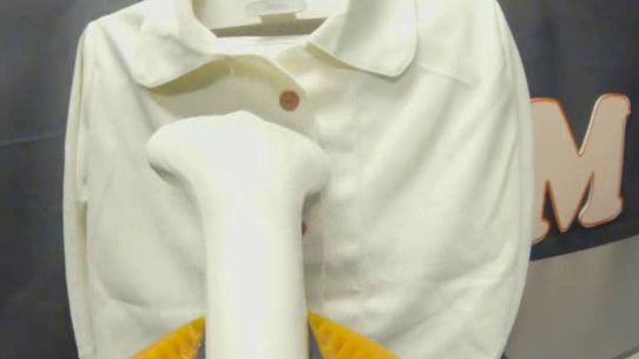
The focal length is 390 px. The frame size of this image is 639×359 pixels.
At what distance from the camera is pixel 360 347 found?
111 mm

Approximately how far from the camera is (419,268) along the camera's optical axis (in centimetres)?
26.0

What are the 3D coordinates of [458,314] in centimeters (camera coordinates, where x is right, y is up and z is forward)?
(10.7, -11.7, 26.3)

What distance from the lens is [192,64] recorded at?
0.812 feet

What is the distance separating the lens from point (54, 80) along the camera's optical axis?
408 millimetres

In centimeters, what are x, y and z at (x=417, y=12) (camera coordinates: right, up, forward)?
(8.2, 14.7, 26.9)

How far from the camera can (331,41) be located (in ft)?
0.826

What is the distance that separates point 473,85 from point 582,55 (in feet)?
1.905

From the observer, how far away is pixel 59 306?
0.385 m

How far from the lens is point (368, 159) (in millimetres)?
262

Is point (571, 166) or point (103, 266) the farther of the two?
point (571, 166)

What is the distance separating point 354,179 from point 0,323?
45.2cm

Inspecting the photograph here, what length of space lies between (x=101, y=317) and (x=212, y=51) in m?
0.265

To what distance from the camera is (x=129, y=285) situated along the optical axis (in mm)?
268

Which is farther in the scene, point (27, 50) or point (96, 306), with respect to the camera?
point (27, 50)

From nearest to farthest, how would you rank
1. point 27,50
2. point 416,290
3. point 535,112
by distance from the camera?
1. point 416,290
2. point 27,50
3. point 535,112

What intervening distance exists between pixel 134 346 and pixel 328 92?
0.281 meters
